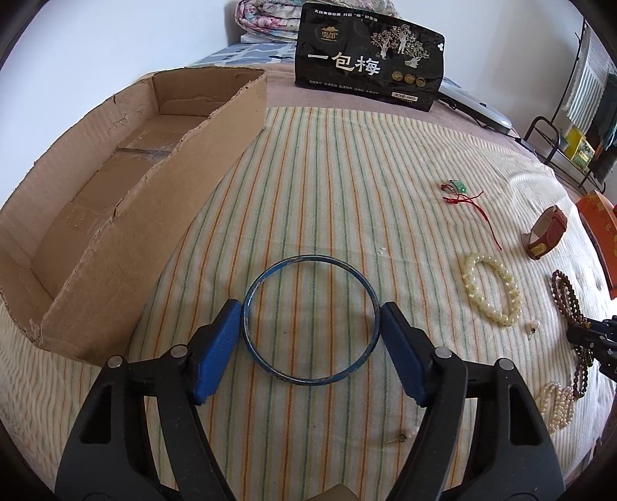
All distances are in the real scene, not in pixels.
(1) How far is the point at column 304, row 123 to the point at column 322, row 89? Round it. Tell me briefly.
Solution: Around 15 cm, point to point.
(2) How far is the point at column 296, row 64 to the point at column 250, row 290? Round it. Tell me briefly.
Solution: Around 36 cm, point to point.
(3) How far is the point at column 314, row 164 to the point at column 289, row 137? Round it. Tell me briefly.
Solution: Around 5 cm, point to point.
